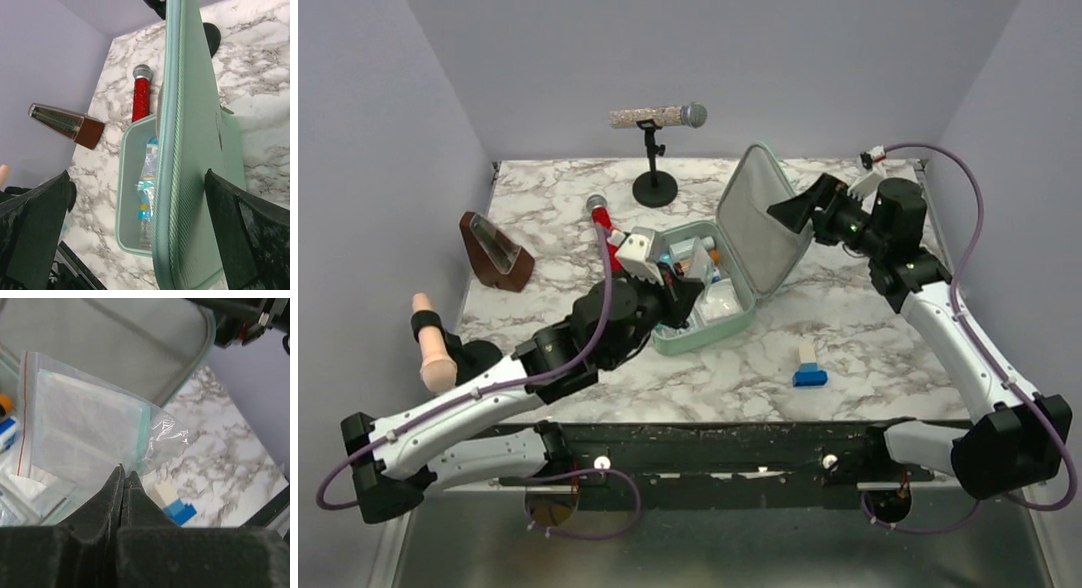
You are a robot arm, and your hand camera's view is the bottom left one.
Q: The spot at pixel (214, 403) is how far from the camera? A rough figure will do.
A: 71 centimetres
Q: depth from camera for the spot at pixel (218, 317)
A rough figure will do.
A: 30 centimetres
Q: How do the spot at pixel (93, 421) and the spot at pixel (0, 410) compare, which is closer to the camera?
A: The spot at pixel (93, 421)
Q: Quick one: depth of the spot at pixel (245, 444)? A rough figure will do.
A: 69 centimetres
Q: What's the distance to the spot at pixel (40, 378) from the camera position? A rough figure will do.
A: 16 centimetres
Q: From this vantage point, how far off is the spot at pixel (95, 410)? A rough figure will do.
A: 16 centimetres
